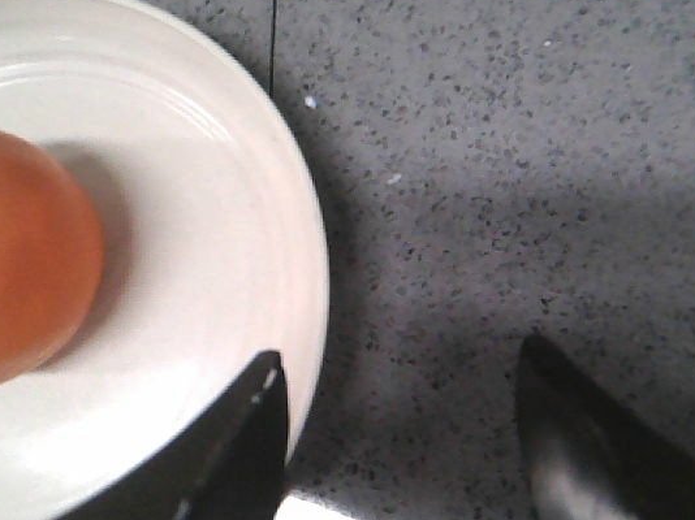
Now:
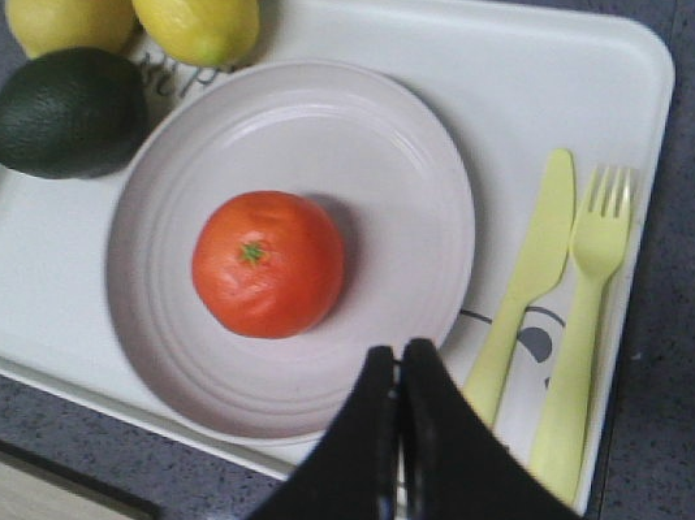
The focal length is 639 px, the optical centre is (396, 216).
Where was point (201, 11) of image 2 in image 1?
out of view
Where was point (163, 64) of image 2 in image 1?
out of view
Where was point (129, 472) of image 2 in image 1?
out of view
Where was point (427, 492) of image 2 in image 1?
on the gripper
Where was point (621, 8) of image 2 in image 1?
out of view
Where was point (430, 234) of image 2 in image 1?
out of view
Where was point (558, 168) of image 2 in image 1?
out of view
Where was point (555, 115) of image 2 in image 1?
out of view
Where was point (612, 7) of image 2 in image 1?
out of view
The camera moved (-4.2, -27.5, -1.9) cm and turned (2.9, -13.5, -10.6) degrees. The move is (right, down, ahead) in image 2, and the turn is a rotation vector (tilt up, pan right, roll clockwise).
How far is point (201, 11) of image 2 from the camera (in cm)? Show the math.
In image 1: out of view, so can't triangulate
Estimated depth ≈ 33.7 cm
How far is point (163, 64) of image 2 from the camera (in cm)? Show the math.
In image 1: out of view, so can't triangulate
Estimated depth ≈ 40.0 cm
